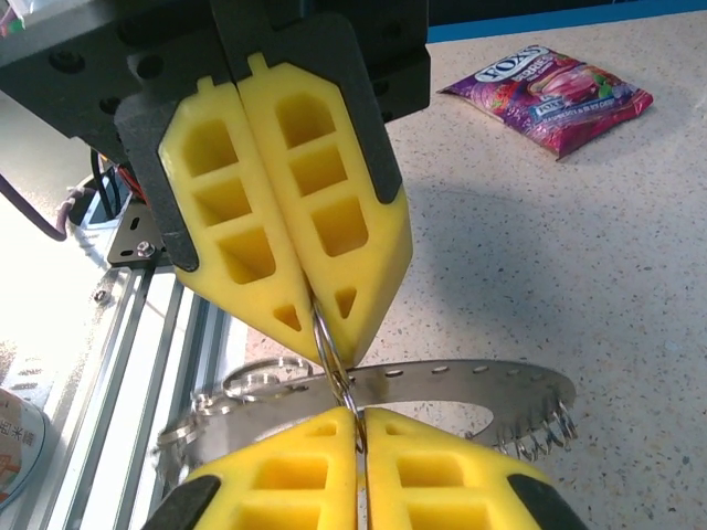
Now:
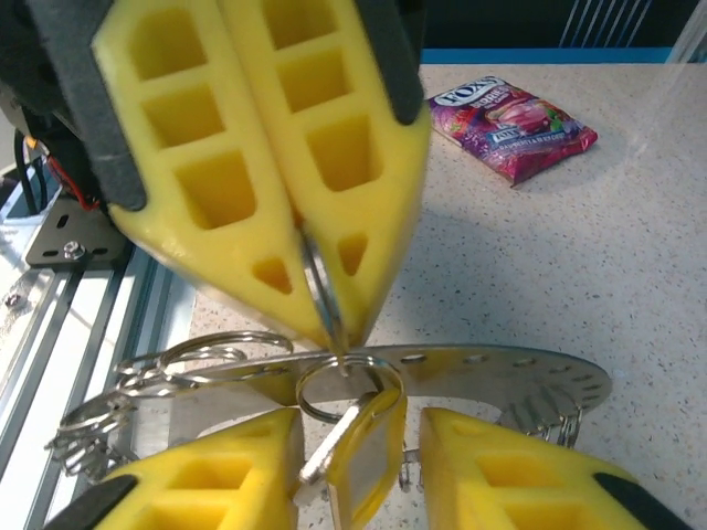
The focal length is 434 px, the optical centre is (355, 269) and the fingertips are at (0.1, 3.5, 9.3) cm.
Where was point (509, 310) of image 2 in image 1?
[554, 286]
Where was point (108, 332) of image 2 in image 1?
[179, 321]
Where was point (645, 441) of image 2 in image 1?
[698, 414]
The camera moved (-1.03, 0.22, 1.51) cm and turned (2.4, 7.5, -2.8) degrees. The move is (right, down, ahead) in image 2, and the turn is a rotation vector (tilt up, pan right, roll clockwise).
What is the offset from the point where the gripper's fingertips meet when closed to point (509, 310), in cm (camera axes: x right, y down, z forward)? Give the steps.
Same point in image 1: (554, 286)
Lens distortion: small
With the camera's turn undone = (554, 286) rotated by (-2.4, -7.5, 2.8) degrees = (488, 311)
Shift in x = 488 - 509 = -21 px
Pixels from centre = 488 - 355 = 133 px
Depth = (focal length * move right - pixels from centre * move ahead) / shift = (434 * (-1.03) - 133 * 1.51) / (-21) = (-447.02 - 200.83) / (-21) = -647.85 / (-21) = 30.9 cm
Right of the camera ~ 11.1 cm
Down from the camera ~ 3.0 cm
Offset = (right, down, depth) - fingertips = (11.1, 3.0, 30.9) - (0.1, 3.5, 9.3) = (11.0, -0.5, 21.6) cm
Between the fingers? no
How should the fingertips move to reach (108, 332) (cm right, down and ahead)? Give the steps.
Same point in image 1: (179, 321)
Lens distortion: small
With the camera's turn undone = (179, 321) rotated by (-2.4, -7.5, 2.8) degrees = (104, 333)
Shift in x = 104 - 108 = -4 px, too small to triangulate
Estimated depth ~ 28.8 cm
Right of the camera ~ -16.5 cm
Down from the camera ~ 4.3 cm
Offset = (right, down, depth) - fingertips = (-16.5, 4.3, 28.8) - (0.1, 3.5, 9.3) = (-16.6, 0.8, 19.5) cm
Between the fingers? no
